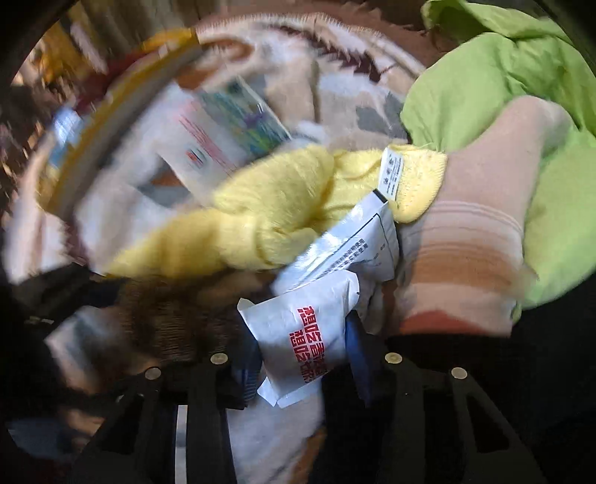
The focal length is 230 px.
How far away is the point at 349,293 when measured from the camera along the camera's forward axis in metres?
0.108

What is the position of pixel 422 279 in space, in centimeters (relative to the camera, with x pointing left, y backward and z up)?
(-6.6, -11.4, -1.4)

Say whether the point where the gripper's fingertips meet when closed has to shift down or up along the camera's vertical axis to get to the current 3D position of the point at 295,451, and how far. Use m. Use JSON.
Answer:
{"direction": "down", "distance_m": 0.100}

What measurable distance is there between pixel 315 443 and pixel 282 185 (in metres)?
0.165

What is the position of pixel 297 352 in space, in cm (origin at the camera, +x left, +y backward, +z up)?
(0.3, -10.3, -4.6)

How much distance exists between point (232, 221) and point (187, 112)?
0.098 metres

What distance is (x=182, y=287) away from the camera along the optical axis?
0.136 m

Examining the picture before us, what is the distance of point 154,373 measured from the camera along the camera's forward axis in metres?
0.064

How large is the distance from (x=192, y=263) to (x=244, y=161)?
0.280 feet

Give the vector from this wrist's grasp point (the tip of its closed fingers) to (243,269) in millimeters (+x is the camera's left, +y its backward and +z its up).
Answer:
(37, -8, 27)

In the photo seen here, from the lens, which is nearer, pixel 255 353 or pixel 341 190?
pixel 255 353

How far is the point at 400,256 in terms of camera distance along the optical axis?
5.42 inches

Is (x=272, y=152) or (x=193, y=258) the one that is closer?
(x=193, y=258)

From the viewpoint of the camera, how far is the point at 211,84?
0.163 meters

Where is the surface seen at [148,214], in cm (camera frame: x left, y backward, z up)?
(12.8, -15.7, 3.3)

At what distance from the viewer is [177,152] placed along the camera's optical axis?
13.9 cm

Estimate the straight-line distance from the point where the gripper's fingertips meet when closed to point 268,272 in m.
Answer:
0.036

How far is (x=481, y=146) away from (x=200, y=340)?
22.5 centimetres

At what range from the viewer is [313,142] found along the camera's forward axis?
15.9 centimetres

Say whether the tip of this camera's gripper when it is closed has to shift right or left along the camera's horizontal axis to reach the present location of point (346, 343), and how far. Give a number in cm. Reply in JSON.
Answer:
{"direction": "right", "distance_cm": 2.0}

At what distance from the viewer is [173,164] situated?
14.3 cm

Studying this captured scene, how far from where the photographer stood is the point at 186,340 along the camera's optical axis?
4.79 inches

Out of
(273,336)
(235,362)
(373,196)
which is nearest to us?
(235,362)

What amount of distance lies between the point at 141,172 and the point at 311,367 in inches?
8.04

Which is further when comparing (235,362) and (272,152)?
(272,152)

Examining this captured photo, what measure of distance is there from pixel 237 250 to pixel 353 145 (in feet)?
0.373

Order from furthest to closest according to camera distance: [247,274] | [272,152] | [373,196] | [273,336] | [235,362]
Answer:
[272,152]
[247,274]
[373,196]
[273,336]
[235,362]
